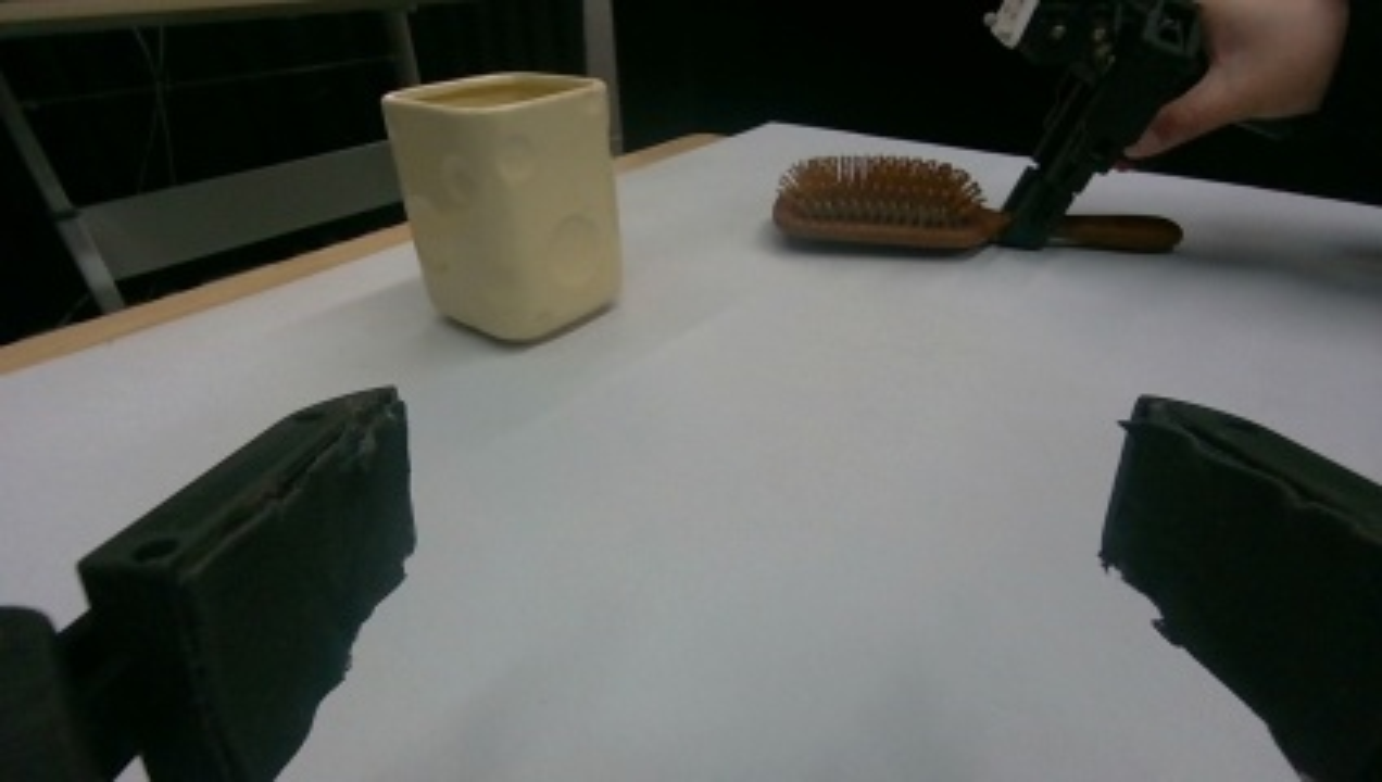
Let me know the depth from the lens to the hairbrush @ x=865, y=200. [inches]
16.6 in.
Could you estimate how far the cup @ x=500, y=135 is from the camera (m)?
0.286 m.
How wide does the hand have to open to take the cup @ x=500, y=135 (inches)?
3.7 in.
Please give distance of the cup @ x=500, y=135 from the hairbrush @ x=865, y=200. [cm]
22.7 cm.
